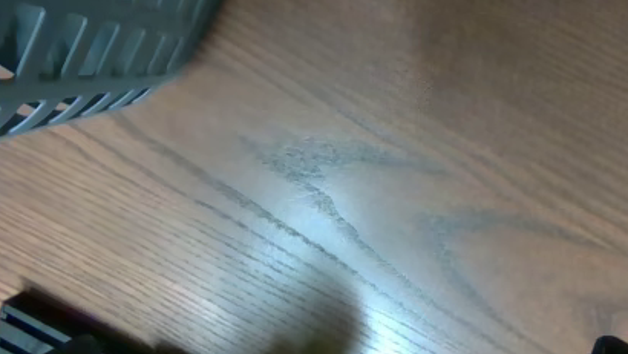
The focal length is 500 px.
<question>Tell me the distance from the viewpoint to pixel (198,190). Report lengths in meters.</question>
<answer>about 0.328 m</answer>
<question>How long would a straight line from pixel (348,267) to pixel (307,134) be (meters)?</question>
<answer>about 0.089 m</answer>
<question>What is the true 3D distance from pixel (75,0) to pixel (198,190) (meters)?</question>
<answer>about 0.168 m</answer>
